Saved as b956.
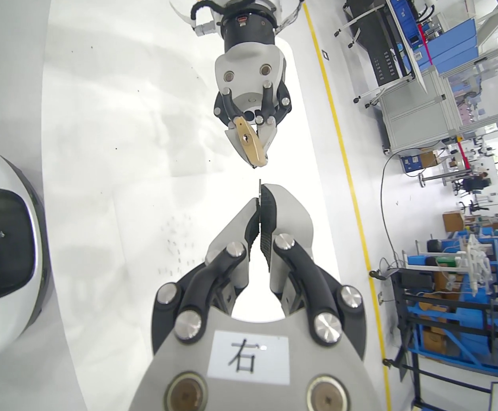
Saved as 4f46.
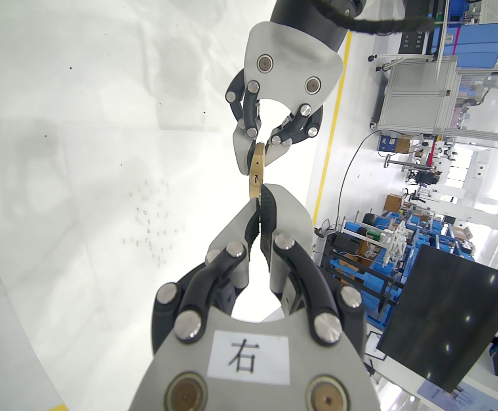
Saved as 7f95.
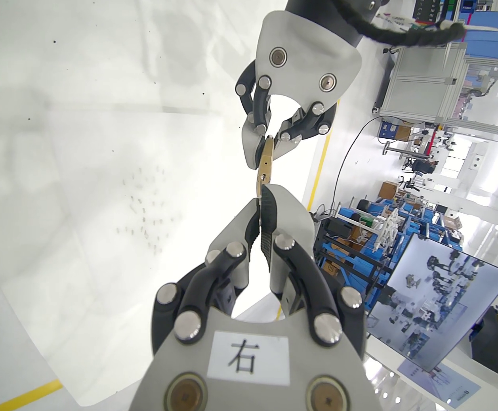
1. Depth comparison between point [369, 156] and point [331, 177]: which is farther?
Point [369, 156].
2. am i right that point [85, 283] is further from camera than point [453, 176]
No.
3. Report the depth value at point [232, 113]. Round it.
Roughly 29cm.
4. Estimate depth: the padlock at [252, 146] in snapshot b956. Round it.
Roughly 18cm.
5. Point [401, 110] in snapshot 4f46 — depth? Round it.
Roughly 253cm.
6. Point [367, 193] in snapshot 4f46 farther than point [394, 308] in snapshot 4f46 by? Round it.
Roughly 145cm.
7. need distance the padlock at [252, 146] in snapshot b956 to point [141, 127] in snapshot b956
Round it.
Roughly 25cm.
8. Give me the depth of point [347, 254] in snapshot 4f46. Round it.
Roughly 271cm.
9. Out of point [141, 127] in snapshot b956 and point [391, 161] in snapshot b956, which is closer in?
Point [141, 127] in snapshot b956.
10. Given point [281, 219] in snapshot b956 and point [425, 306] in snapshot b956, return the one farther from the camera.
Point [425, 306] in snapshot b956.
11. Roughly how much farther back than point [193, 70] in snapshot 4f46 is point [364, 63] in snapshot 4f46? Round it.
Roughly 187cm.
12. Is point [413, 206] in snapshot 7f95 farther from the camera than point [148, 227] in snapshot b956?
Yes.
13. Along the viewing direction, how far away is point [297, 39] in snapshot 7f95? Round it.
Roughly 12cm.
